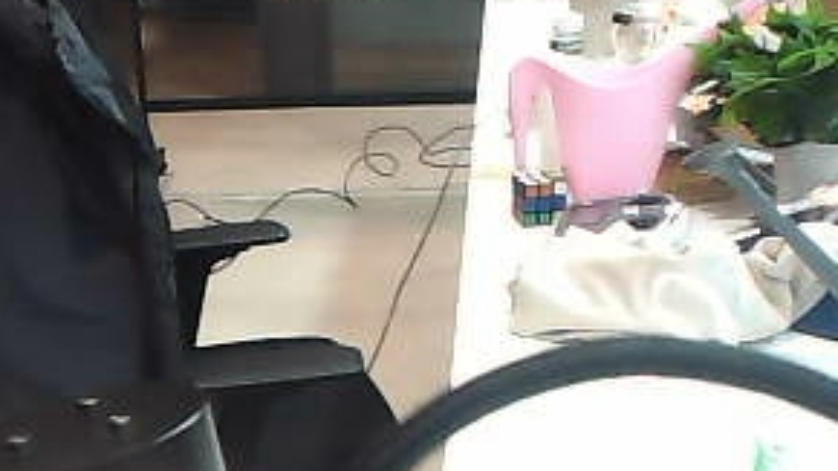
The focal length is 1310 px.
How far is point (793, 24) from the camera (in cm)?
156.4
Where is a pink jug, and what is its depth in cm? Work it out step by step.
Location: (614, 108)
Edge pixels: (600, 63), (613, 198)
Apparent span = √((613 - 600)² + (198 - 63)²) = 136 px
True span ≈ 16.4 cm
Distance = focal length · true span / apparent span = 1310 · 16.4 / 136 = 158.0 cm
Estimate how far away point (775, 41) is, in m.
1.554
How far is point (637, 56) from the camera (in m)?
2.107
